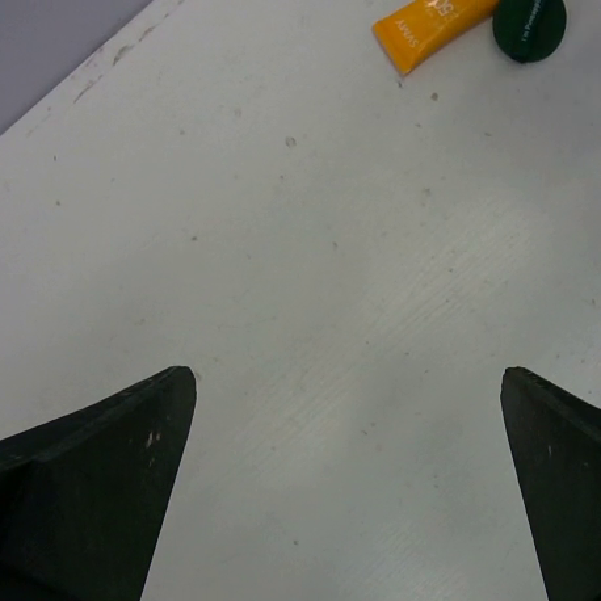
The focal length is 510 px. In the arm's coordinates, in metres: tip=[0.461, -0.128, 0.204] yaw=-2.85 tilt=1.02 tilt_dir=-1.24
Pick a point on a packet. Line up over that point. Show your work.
Packet: at (435, 24)
Going straight down, the gripper lands at: (381, 385)
Gap right in the picture ≈ 0.042 m
Gap up in the picture ≈ 0.248 m
Picture right, in the arm's axes = (cos(yaw), sin(yaw)) = (cos(-2.85), sin(-2.85)) = (-0.958, -0.287)
Picture up, in the arm's axes = (-sin(yaw), cos(yaw)) = (0.287, -0.958)
Move = gap right × picture right + gap up × picture up = 0.042 × (-0.958, -0.287) + 0.248 × (0.287, -0.958) = (0.031, -0.250) m
Target = tip + move = (0.461, -0.128) + (0.031, -0.250) = (0.492, -0.378) m
Length of the move = √(0.031² + (-0.250)²) = 0.252 m
Lined up already (within 0.02 m)? 0.252 ≥ 0.02, so no
